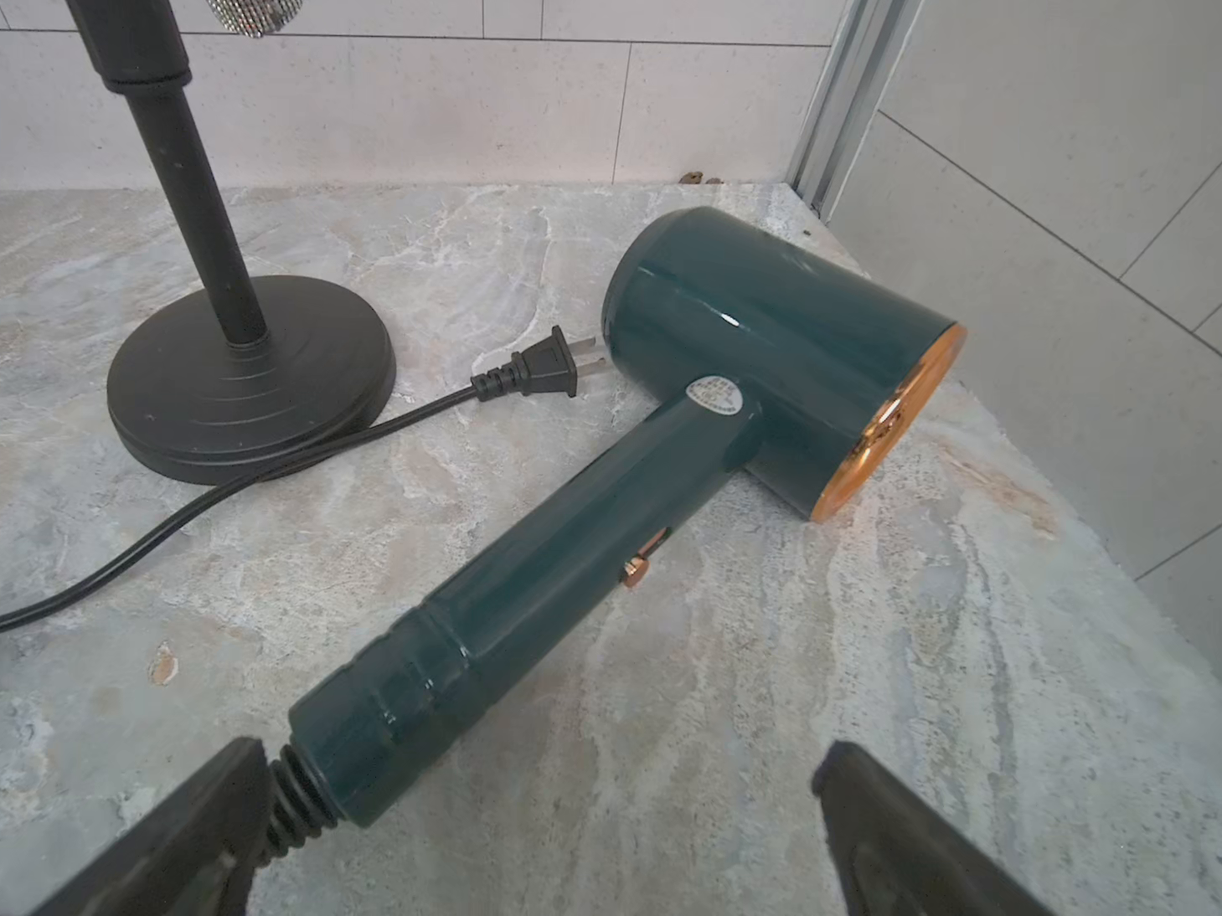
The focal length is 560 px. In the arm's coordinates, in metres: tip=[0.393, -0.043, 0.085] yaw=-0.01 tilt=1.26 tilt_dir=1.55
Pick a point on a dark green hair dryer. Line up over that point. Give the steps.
Dark green hair dryer: at (790, 362)
Where the gripper would land: (531, 866)
Offset right in the picture: about 0.082 m
Offset up in the picture: about 0.119 m
Picture right, in the arm's axes = (cos(yaw), sin(yaw)) = (cos(-0.01), sin(-0.01)) = (1.000, -0.010)
Picture up, in the arm's axes = (-sin(yaw), cos(yaw)) = (0.010, 1.000)
Move = offset right * picture right + offset up * picture up = 0.082 * (1.000, -0.010) + 0.119 * (0.010, 1.000) = (0.083, 0.118) m
Goal = tip + move = (0.393, -0.043) + (0.083, 0.118) = (0.476, 0.075) m
Distance to move = sqrt(0.083^2 + 0.118^2) = 0.144 m
Lined up already (within 0.02 m)? 0.144 >= 0.02, so no
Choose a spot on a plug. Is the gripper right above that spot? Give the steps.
Plug: at (549, 366)
Where the gripper would land: (531, 866)
Offset right in the picture: about 0.004 m
Offset up in the picture: about 0.168 m
Picture right, in the arm's axes = (cos(yaw), sin(yaw)) = (cos(-0.01), sin(-0.01)) = (1.000, -0.010)
Picture up, in the arm's axes = (-sin(yaw), cos(yaw)) = (0.010, 1.000)
Move = offset right * picture right + offset up * picture up = 0.004 * (1.000, -0.010) + 0.168 * (0.010, 1.000) = (0.006, 0.168) m
Goal = tip + move = (0.393, -0.043) + (0.006, 0.168) = (0.399, 0.125) m
Distance to move = sqrt(0.006^2 + 0.168^2) = 0.168 m
Lined up (within 0.02 m)? 0.168 >= 0.02, so no
